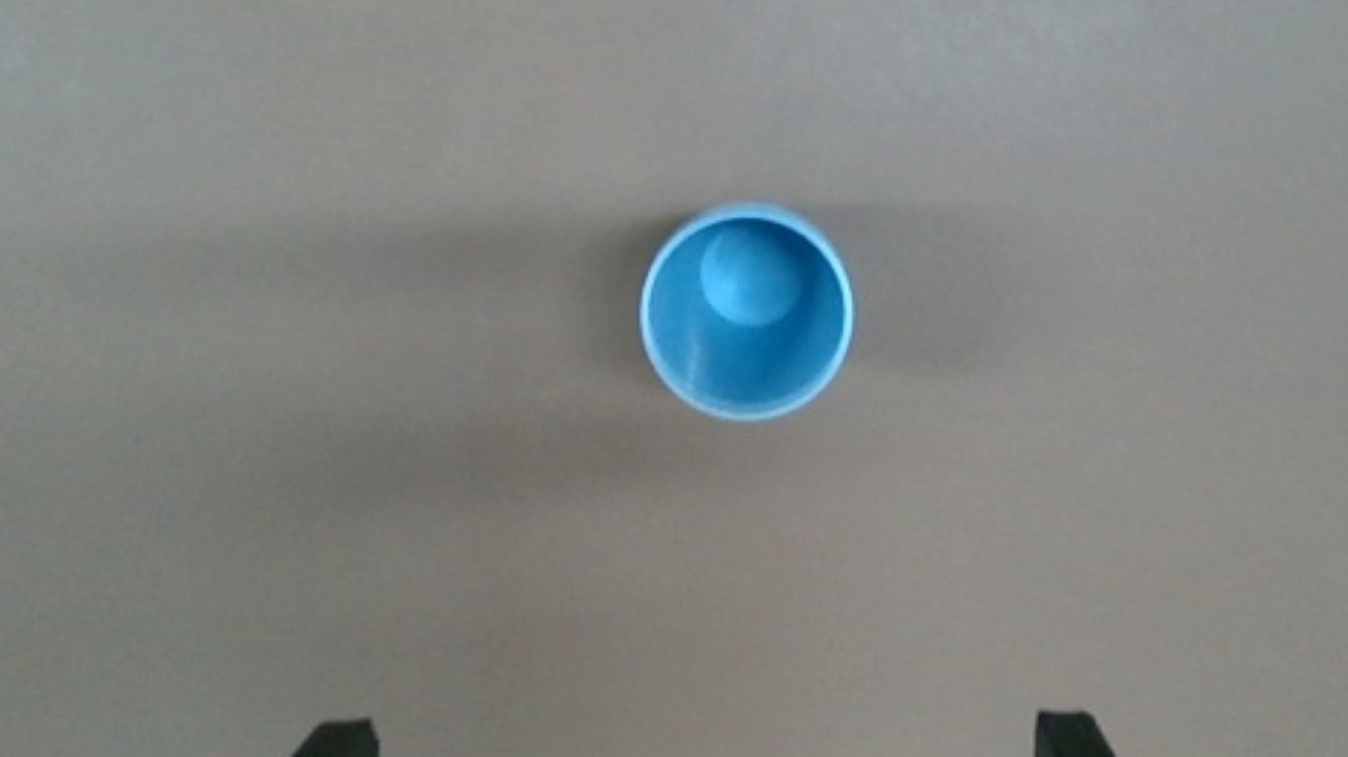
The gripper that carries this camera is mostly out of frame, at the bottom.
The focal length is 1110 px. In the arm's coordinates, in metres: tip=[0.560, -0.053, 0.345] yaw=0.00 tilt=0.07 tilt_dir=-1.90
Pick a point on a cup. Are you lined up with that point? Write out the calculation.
Cup: pixel (747, 296)
Where the gripper would land: (767, 323)
Gap right in the image: about -0.009 m
Gap up in the image: about 0.012 m
Image right, in the arm's axes = (cos(yaw), sin(yaw)) = (cos(0.00), sin(0.00)) = (1.000, 0.000)
Image up, in the arm's axes = (-sin(yaw), cos(yaw)) = (0.000, 1.000)
Move = gap right * image right + gap up * image up = -0.009 * (1.000, 0.000) + 0.012 * (0.000, 1.000) = (-0.009, 0.012) m
Target = tip + move = (0.560, -0.053) + (-0.009, 0.012) = (0.551, -0.041) m
Distance to move = sqrt((-0.009)^2 + 0.012^2) = 0.015 m
Lined up (within 0.02 m)? 0.015 < 0.02, so yes
